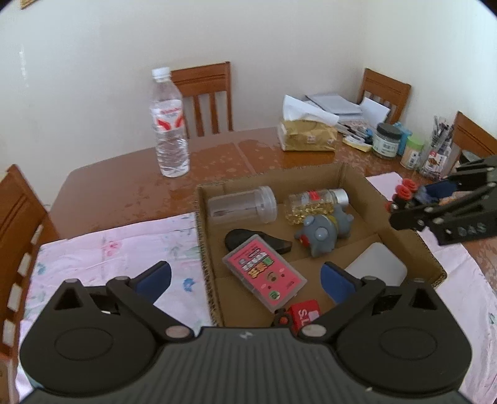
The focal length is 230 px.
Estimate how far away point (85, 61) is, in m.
0.76
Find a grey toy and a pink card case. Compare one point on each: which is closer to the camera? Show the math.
Grey toy: pixel (323, 233), depth ≈ 27.0 cm
Pink card case: pixel (264, 281), depth ≈ 24.5 cm
Compare the depths: 24.5 < 27.0
Closer: pink card case
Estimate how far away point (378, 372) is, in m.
0.04
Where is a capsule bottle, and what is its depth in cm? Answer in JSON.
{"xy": [317, 205], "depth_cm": 30.6}
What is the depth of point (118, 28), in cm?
72.9
